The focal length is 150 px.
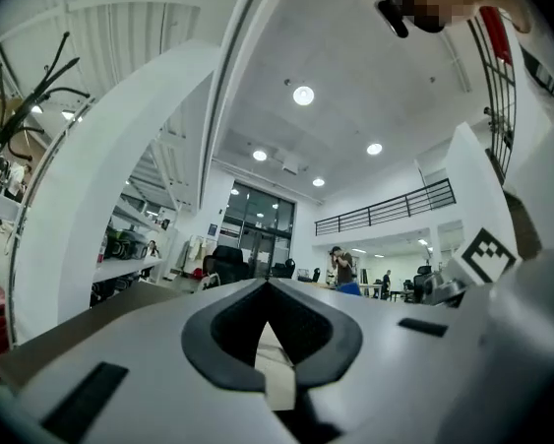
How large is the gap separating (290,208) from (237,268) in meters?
6.396

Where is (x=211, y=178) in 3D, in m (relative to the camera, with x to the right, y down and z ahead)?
(-2.828, -1.840, 5.801)

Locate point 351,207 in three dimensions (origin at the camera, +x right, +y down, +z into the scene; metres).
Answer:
(3.363, -0.614, 6.314)

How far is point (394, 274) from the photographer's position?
18.535 ft

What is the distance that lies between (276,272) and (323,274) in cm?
398.2

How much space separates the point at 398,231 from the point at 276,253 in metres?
4.937

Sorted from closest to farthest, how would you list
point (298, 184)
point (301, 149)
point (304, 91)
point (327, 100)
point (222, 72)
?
point (222, 72) < point (304, 91) < point (327, 100) < point (301, 149) < point (298, 184)

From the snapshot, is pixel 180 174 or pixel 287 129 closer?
pixel 180 174

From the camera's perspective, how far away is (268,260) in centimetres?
662.9

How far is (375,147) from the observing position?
4.185m

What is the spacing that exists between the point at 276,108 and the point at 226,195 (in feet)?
12.879

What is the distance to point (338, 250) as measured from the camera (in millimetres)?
3435

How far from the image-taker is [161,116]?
19.85 inches

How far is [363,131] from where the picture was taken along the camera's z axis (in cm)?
443.6

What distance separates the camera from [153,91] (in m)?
0.366

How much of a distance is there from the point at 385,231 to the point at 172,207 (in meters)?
6.049

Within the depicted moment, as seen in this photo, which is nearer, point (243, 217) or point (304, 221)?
point (243, 217)

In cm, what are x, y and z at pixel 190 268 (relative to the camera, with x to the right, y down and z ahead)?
(-306.7, 172.9, 475.4)

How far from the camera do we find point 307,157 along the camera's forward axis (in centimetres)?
609.9

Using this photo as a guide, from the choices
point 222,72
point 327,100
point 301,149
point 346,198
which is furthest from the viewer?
point 346,198

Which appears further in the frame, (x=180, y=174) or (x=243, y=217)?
(x=243, y=217)

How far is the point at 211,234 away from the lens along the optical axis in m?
5.410

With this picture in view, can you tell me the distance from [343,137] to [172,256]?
7748 millimetres
